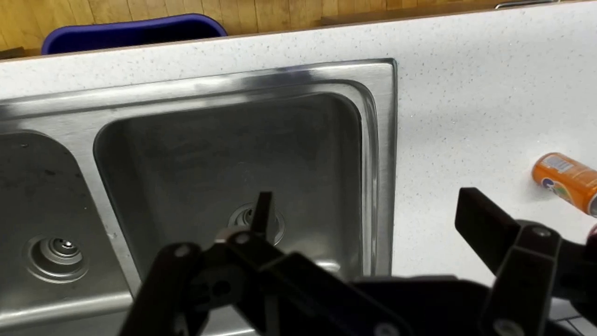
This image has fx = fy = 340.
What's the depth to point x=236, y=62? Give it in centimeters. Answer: 41.3 cm
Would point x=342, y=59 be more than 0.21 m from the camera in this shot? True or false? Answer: True
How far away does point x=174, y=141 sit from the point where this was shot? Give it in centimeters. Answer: 57.4 cm
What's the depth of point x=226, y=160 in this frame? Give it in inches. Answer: 23.8 in
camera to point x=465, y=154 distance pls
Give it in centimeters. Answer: 51.5 cm
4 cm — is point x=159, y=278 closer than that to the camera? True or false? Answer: False
